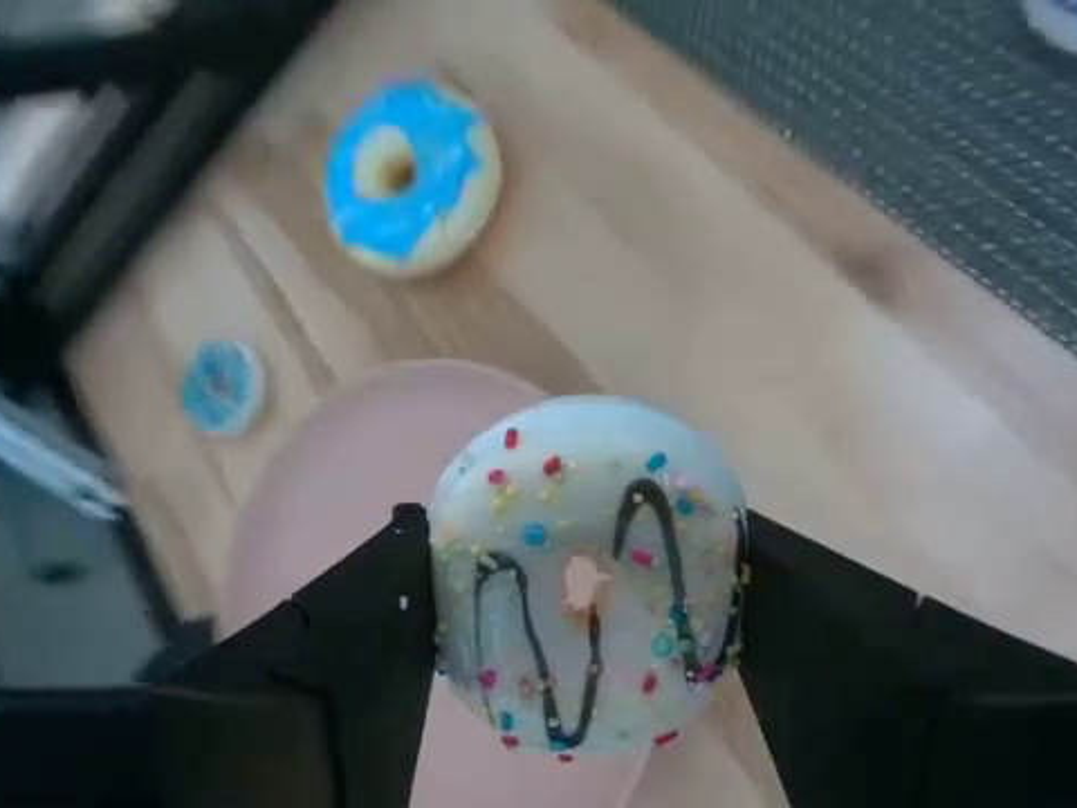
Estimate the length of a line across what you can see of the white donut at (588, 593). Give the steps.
Actual size ≈ 4.6 cm
Edge pixels: (582, 397), (596, 751)
Size in pixels = sqrt((596 - 582)^2 + (751 - 397)^2) = 354 px
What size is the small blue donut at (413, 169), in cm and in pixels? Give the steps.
Actual size ≈ 7.4 cm
Edge pixels: (363, 262), (457, 96)
Size in pixels = sqrt((457 - 363)^2 + (262 - 96)^2) = 191 px
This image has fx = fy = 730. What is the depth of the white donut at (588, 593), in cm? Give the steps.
Depth = focal length * actual size / size in pixels = 730 * 4.6 / 354 = 9.5 cm
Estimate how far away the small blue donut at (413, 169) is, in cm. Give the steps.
Depth = focal length * actual size / size in pixels = 730 * 7.4 / 191 = 28.3 cm
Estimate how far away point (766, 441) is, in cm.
24.2
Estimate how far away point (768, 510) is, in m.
0.24
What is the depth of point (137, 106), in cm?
38.1
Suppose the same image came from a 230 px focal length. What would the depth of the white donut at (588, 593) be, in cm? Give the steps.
Depth = focal length * actual size / size in pixels = 230 * 4.6 / 354 = 3.0 cm
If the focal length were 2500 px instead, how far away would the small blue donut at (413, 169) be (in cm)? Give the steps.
Depth = focal length * actual size / size in pixels = 2500 * 7.4 / 191 = 96.9 cm
